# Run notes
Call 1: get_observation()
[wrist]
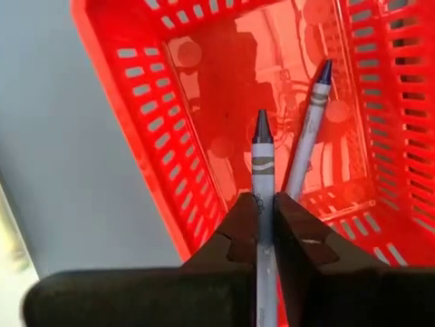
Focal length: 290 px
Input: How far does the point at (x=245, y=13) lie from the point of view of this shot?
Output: 138 mm.
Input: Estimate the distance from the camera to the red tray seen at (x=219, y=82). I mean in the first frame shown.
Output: 148 mm.
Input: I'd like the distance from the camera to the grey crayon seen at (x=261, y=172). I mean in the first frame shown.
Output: 104 mm.
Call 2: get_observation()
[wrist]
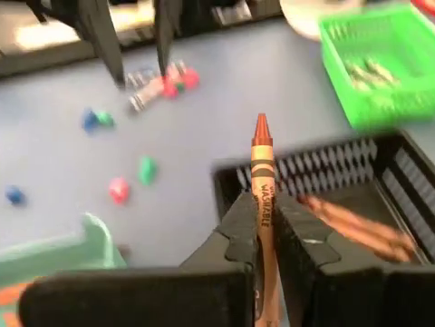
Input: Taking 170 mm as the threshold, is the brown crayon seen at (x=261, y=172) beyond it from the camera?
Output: No.
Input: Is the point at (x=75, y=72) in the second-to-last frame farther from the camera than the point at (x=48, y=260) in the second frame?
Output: No.
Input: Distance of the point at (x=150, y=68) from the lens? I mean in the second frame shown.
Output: 448 mm.
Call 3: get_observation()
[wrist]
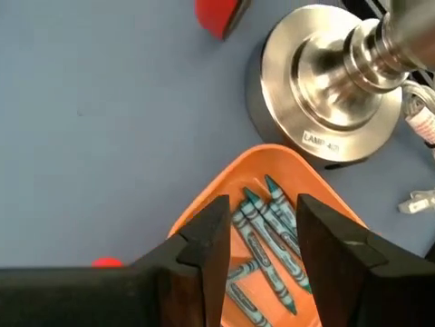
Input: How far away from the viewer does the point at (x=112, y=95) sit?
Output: 216 mm.
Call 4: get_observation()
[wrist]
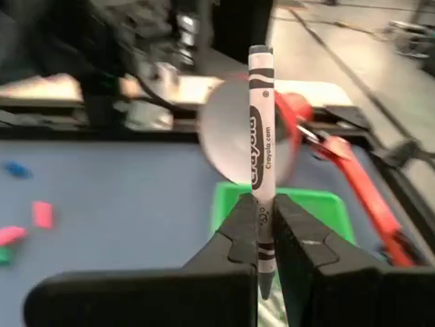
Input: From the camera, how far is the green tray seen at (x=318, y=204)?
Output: 269 mm.
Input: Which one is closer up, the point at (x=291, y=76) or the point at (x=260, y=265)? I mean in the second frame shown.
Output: The point at (x=260, y=265).
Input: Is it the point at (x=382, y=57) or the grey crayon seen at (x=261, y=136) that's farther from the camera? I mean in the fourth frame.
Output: The point at (x=382, y=57).
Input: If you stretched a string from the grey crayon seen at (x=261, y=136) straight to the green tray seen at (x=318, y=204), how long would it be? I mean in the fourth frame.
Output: 192 mm.
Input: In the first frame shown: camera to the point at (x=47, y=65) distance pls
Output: 148 mm.
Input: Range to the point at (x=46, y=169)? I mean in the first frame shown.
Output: 166 mm.
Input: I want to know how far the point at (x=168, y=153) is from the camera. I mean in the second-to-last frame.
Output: 218 mm.
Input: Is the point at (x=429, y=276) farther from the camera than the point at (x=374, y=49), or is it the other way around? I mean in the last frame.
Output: The point at (x=374, y=49).
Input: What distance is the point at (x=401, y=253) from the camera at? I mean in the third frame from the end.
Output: 207 mm.
